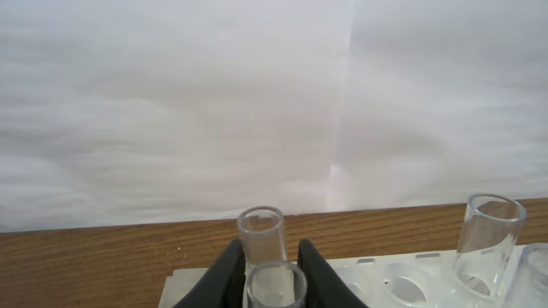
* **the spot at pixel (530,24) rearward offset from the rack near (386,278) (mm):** 123
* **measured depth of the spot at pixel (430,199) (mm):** 301
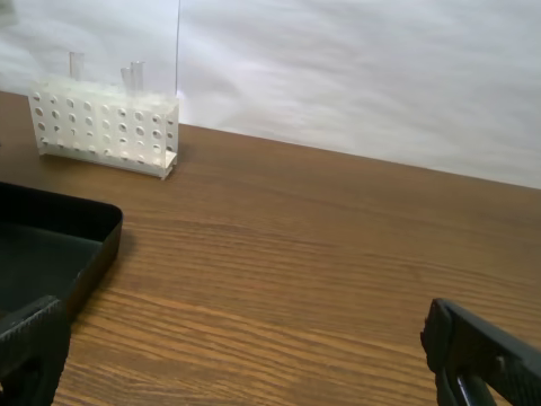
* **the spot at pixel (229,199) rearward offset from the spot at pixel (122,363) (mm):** 206
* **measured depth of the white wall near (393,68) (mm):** 565
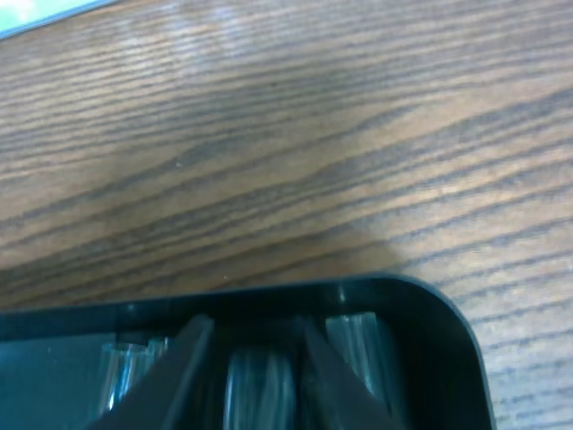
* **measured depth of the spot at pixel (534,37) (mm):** 167
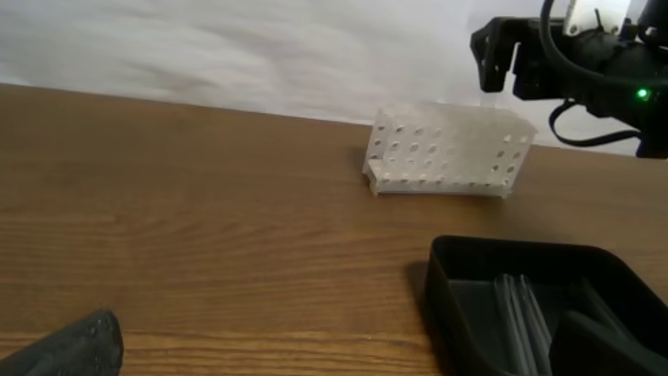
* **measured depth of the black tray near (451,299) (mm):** 325
